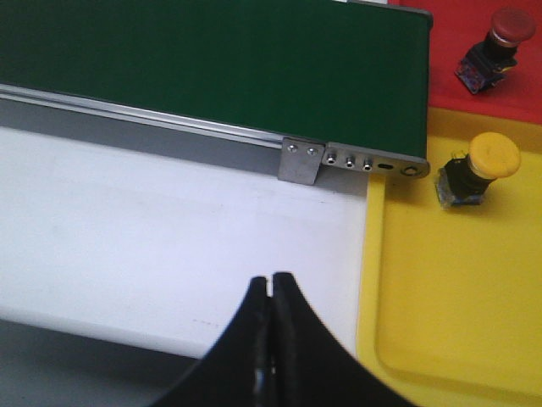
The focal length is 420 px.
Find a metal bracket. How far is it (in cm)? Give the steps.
Pixel: (301, 156)
Edge pixels: (281, 158), (319, 165)
Size in the image = sqrt((319 - 281)^2 + (165 - 158)^2) = 39 px
Actual size ≈ 3.2 cm
Depth = focal length * actual size / size in the image = 420 * 3.2 / 39 = 34.5 cm
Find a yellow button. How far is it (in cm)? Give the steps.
Pixel: (494, 154)
Edge pixels: (469, 155), (519, 155)
Size in the image = 519 - 469 = 50 px
Actual size ≈ 3.7 cm
Depth = focal length * actual size / size in the image = 420 * 3.7 / 50 = 31.1 cm
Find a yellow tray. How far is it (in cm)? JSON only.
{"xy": [450, 321], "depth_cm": 33.0}
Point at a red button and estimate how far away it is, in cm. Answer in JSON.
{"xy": [512, 25], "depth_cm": 36.3}
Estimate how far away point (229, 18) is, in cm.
36.3
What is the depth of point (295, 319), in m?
0.09
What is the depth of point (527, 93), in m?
0.43
